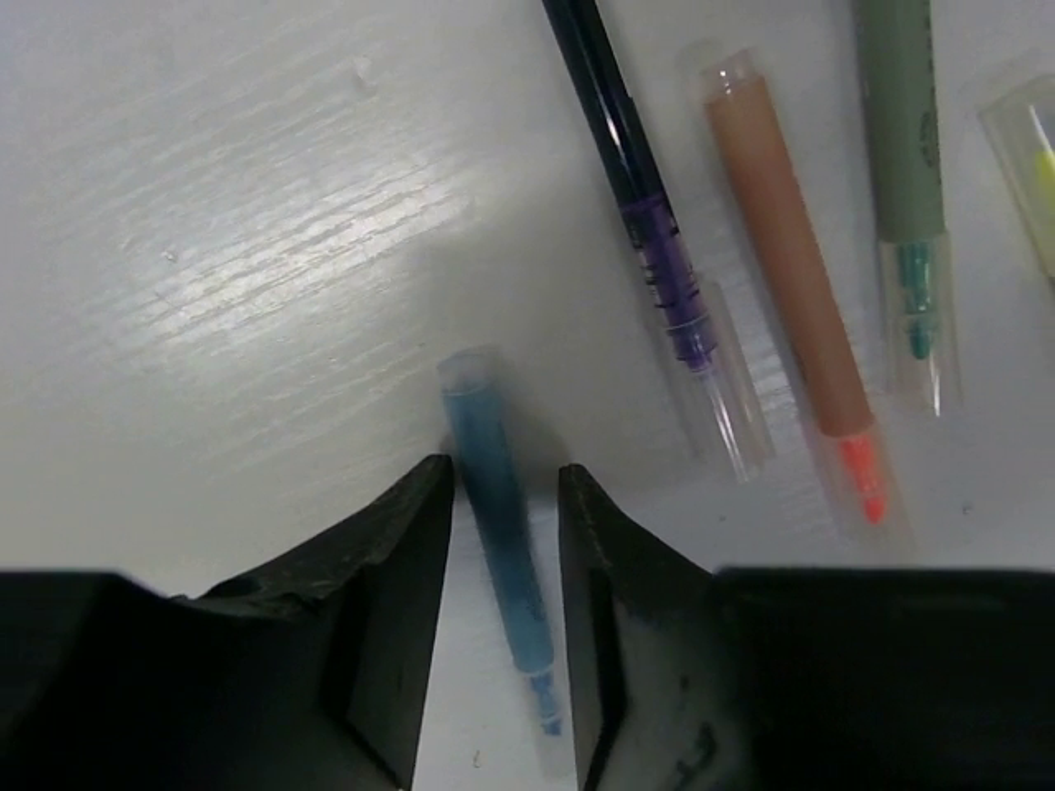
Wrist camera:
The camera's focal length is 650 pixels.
### will need to grip the orange pen at (x=742, y=114), how wide is it
Report lengths in millimeters.
11

### What is the longest dimension of the orange pen at (x=742, y=114) (millimeters)?
109

### At what distance from the camera does the blue pen at (x=470, y=394) appear (millimeters)?
142

### Please work out how wide the blue pen at (x=470, y=394) is. Report lengths in millimeters.
11

### How far does the camera sit from the dark purple pen at (x=701, y=333) (millimeters)?
137

### Guess how far the orange pen at (x=742, y=114) is from the lens. Report lengths in millimeters.
121

